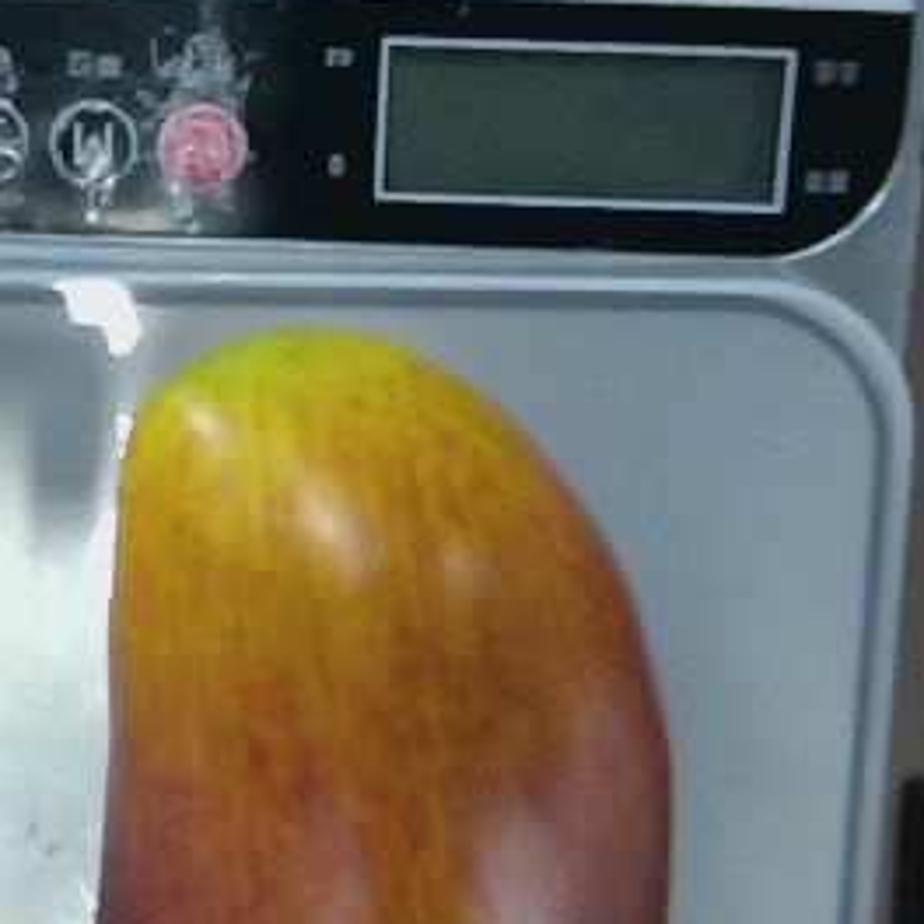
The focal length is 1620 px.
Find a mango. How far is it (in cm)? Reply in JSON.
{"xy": [376, 747], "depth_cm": 16.1}
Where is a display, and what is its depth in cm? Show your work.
Pixel: (582, 120)
Endpoints: (380, 119), (789, 133)
Apparent size = √((789 - 380)² + (133 - 119)²) = 409 px
True size ≈ 5.6 cm
Depth = focal length · true size / apparent size = 1620 · 5.6 / 409 = 22.2 cm
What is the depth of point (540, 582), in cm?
17.2
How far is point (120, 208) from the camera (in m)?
0.226
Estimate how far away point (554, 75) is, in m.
0.222
